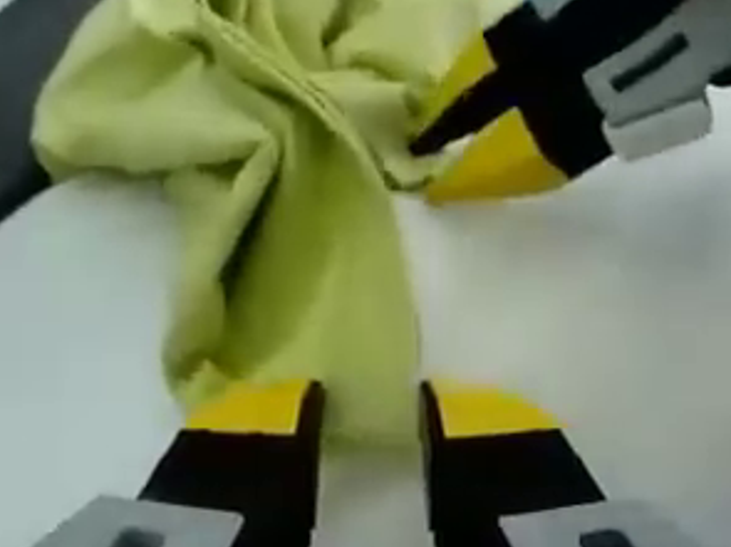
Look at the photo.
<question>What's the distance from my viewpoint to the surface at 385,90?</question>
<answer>174mm</answer>
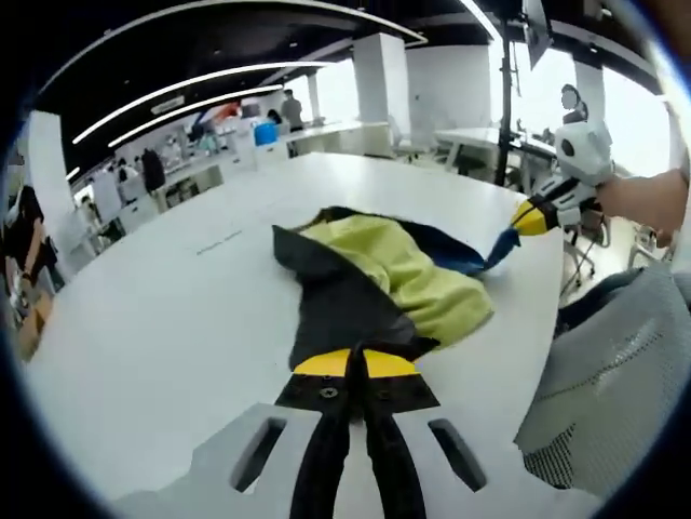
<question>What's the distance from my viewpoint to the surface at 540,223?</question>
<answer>198mm</answer>
